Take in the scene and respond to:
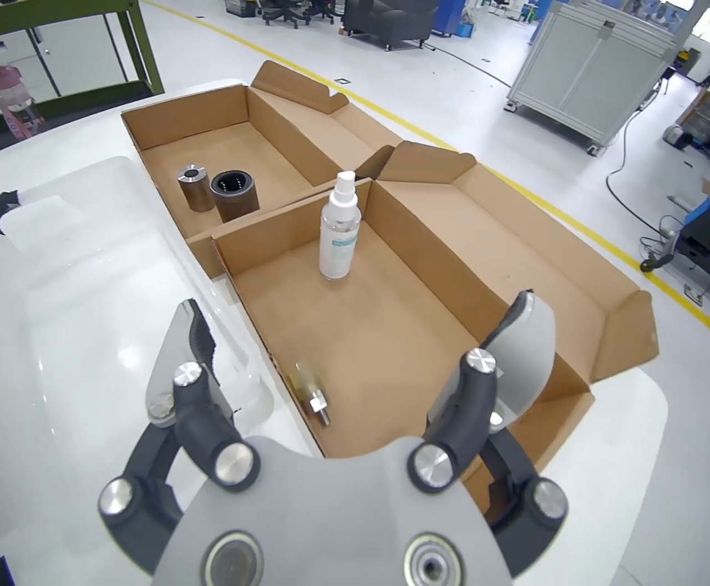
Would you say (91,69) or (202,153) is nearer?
(202,153)

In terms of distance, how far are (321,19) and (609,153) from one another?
3859 millimetres

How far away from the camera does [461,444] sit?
0.064 m

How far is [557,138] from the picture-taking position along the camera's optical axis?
2.095m

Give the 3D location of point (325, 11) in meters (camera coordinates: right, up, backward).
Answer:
(-0.285, 3.660, -3.387)

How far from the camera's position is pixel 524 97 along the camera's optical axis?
2.116 metres

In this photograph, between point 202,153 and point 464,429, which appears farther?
point 202,153

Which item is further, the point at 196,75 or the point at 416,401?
the point at 196,75

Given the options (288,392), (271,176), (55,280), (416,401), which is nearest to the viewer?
(288,392)

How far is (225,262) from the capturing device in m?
0.296

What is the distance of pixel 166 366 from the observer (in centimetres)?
8.6

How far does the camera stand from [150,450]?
0.071 m

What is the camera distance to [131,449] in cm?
21.9

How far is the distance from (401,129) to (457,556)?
84.14 inches

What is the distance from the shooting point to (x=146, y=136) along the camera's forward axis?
426mm

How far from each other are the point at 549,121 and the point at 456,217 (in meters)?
2.914

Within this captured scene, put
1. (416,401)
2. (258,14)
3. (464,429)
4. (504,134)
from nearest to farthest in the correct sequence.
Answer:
(464,429)
(416,401)
(504,134)
(258,14)

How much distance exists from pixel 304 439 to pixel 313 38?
154.13 inches

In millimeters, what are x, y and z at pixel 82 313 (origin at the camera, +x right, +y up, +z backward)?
(-295, -36, -280)

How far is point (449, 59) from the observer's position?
2967mm

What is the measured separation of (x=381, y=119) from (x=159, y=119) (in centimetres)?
178.8

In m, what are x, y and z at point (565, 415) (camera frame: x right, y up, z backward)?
(0.187, -0.115, -0.212)

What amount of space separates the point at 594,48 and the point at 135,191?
2.871 m
